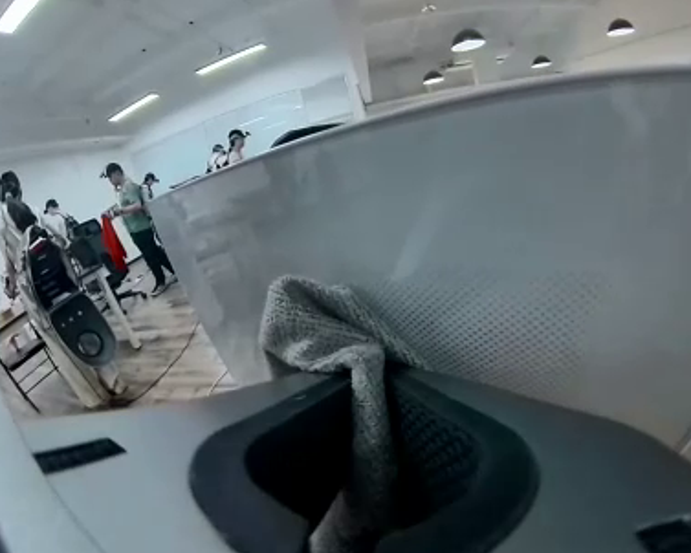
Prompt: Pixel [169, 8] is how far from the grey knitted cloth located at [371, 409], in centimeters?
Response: 502.6 cm

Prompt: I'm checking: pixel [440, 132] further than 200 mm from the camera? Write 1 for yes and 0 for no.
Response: 0

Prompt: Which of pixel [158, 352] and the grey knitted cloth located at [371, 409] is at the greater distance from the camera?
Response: pixel [158, 352]

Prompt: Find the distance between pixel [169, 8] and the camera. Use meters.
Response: 2.434 m

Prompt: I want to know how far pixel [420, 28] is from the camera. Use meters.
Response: 4.043 m

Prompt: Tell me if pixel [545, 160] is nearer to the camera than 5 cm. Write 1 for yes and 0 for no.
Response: 0

